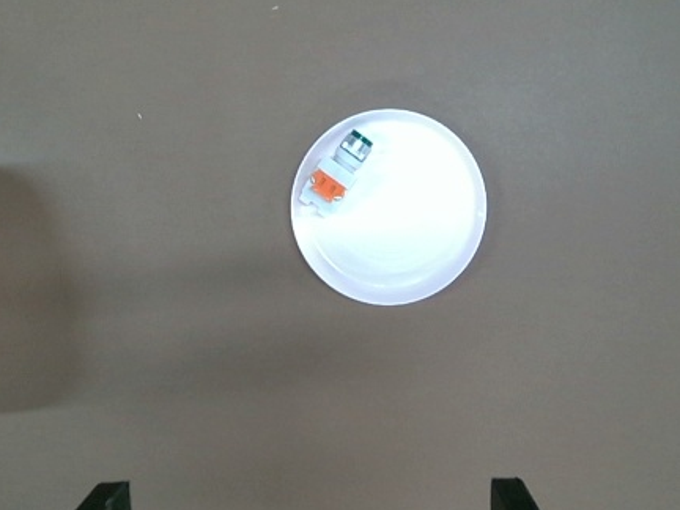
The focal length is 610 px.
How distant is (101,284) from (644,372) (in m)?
0.552

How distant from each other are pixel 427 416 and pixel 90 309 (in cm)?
36.2

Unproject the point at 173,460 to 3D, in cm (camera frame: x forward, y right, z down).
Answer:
(64.3, -17.6, 21.8)

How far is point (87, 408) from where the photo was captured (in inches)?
25.34

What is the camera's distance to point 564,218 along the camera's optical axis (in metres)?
0.578

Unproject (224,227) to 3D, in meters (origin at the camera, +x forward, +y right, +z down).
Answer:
(0.607, -0.114, -0.027)

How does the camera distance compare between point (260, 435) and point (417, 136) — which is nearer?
point (417, 136)

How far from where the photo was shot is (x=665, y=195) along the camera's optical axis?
0.567m

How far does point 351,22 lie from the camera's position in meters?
0.572

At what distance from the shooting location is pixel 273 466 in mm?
635

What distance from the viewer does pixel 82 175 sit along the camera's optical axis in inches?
24.08

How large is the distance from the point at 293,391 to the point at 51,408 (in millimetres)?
262

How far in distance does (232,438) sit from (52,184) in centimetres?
31.6

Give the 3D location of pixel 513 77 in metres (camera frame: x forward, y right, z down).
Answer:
(0.565, 0.162, -0.164)

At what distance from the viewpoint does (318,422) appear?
625mm

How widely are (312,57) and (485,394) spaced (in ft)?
1.213

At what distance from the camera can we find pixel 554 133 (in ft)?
1.865

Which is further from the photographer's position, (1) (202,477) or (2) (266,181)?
(1) (202,477)

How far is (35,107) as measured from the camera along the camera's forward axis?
0.607 metres

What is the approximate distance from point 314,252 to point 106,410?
0.282 m

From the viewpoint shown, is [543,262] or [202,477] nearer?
[543,262]
